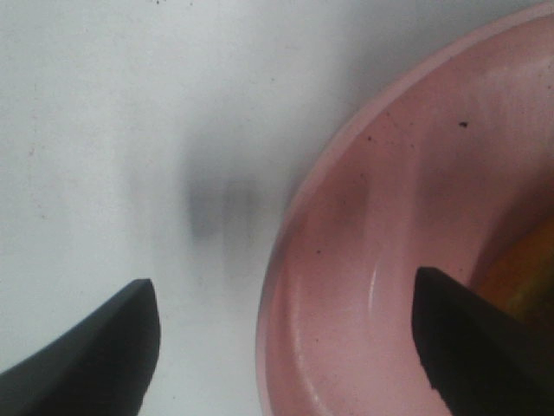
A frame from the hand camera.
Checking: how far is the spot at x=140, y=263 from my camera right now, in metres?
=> 0.146 metres
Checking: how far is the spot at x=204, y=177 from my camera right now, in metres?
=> 0.140 metres
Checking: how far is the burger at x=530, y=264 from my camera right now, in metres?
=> 0.145 metres
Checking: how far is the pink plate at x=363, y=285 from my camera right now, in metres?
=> 0.160 metres
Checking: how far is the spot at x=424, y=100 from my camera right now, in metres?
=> 0.141 metres
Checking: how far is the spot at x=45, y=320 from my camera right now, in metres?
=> 0.149 metres
